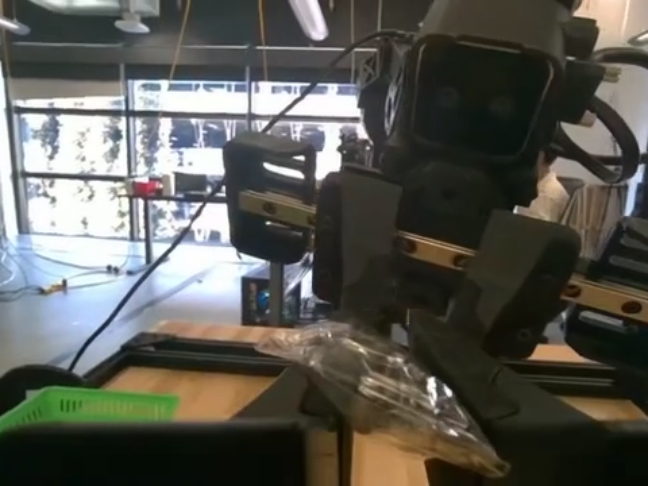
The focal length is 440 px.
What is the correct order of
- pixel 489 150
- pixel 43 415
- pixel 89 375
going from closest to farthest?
pixel 489 150 → pixel 43 415 → pixel 89 375

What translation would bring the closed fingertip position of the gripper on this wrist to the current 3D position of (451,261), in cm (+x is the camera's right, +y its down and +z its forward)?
(3.2, -1.3, 5.3)

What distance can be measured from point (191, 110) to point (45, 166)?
1.57 m

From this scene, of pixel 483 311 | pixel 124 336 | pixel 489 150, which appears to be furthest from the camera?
pixel 124 336

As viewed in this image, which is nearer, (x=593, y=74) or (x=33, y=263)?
(x=593, y=74)

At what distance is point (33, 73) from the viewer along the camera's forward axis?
14.202ft

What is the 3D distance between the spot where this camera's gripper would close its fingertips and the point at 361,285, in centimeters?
3.4

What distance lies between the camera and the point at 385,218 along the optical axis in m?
0.15

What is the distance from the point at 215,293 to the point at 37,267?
1.75 m

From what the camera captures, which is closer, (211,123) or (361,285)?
(361,285)

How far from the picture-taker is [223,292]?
3598 millimetres

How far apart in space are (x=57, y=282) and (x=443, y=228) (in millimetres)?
4240

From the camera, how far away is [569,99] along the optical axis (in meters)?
0.14

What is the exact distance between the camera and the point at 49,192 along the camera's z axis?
444.5cm

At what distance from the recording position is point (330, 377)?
0.227ft

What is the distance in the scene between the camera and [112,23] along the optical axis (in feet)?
13.90

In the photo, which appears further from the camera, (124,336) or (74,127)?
(74,127)

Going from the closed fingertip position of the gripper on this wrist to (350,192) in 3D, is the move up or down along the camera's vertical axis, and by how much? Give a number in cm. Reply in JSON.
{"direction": "up", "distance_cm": 3.8}

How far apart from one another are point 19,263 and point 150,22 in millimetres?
2517

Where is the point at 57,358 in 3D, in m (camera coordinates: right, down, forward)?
(-1.535, 0.668, 2.584)

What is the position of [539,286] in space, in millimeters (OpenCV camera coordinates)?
(69, 14, 135)

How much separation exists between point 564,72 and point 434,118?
0.04 meters

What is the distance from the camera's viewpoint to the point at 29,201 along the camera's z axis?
4.48m

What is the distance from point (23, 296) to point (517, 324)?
14.091ft

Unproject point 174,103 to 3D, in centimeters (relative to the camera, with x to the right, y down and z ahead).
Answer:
(-141.1, -132.9, 423.9)

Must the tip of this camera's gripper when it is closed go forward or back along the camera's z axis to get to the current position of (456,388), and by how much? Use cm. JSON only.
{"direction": "back", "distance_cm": 4.2}

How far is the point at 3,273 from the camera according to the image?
3.86 metres
